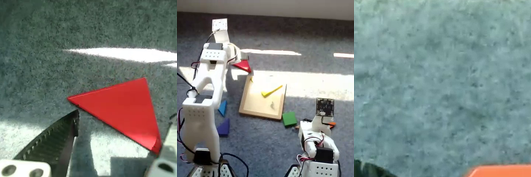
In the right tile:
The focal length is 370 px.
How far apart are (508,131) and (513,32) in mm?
42

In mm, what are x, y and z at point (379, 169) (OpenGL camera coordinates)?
(-20, -26, -118)

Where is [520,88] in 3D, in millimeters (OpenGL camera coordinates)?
(31, 0, -158)

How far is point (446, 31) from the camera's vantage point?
161 mm

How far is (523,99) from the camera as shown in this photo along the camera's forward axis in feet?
0.515

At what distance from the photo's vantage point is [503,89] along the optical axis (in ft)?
0.515

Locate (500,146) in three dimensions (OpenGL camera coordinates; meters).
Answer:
(0.022, -0.023, -0.151)

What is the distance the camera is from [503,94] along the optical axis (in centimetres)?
15.6

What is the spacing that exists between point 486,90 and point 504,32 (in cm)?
2.7

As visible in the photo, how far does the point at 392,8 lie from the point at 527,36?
5.8 cm

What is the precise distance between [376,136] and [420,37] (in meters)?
0.046

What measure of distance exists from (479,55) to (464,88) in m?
0.016

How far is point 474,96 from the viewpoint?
15.5 cm

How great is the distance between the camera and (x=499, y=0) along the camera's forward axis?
16.8cm

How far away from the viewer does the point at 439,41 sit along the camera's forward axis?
0.522ft

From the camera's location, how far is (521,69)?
0.160 meters

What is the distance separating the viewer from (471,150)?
0.149 metres
